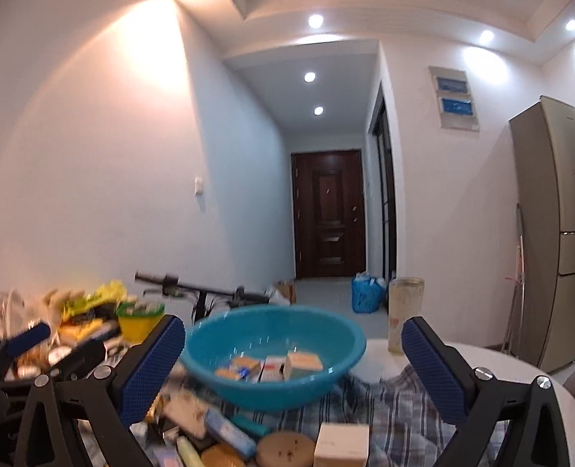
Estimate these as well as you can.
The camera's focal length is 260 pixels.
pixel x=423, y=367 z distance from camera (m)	0.08
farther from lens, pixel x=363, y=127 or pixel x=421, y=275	pixel x=363, y=127
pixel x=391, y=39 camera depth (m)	1.41
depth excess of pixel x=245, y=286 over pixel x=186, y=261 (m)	0.84
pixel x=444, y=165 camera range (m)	1.42
